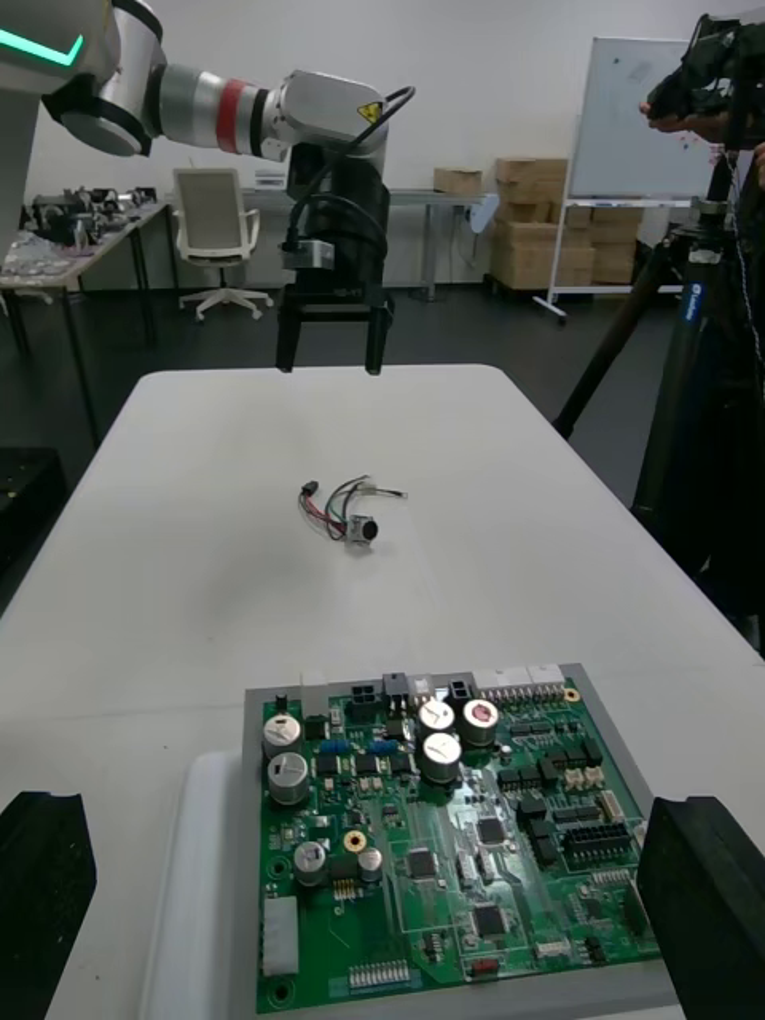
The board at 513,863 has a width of 17 centimeters.
